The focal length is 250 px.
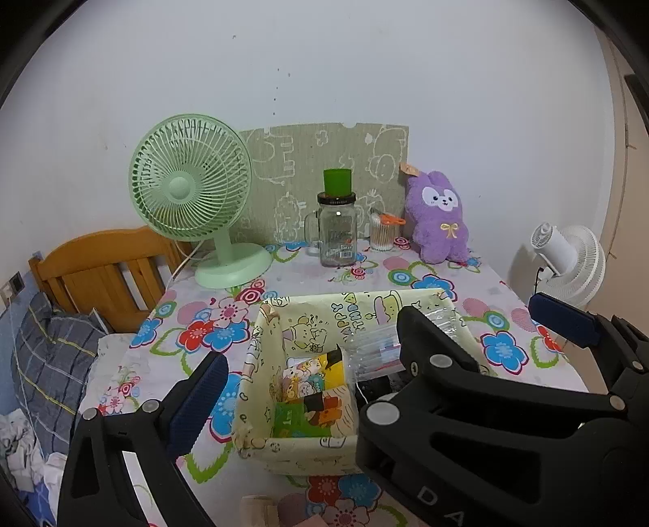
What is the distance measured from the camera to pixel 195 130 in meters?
0.266

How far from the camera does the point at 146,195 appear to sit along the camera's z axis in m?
0.302

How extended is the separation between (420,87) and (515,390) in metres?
0.617

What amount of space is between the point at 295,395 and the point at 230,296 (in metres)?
0.266

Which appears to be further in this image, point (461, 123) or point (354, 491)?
point (461, 123)

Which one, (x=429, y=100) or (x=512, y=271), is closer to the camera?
(x=429, y=100)

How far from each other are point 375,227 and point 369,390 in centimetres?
38.3

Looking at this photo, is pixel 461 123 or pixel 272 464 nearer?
pixel 272 464

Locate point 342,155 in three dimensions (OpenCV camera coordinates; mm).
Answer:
(32, -284, 501)

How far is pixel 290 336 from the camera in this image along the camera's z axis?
26.7cm

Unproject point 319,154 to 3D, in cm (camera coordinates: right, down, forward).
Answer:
(-1.7, -28.3, 49.9)

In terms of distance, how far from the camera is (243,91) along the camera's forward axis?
0.398 metres

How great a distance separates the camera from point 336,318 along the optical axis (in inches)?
10.06

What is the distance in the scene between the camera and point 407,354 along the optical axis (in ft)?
0.282

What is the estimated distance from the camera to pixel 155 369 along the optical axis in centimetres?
27.8

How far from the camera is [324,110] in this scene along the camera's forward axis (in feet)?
1.448

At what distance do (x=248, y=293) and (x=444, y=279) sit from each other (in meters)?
0.365

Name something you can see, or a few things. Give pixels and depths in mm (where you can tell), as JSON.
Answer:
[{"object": "wooden headboard", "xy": [101, 264]}, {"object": "clear plastic pack", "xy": [374, 348]}, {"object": "green cup", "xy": [337, 182], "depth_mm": 412}, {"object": "cotton-swab pot", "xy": [383, 230], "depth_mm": 515}, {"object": "purple plush rabbit", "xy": [439, 219], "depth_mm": 466}, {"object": "colourful cartoon packet", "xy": [312, 381], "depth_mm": 219}]
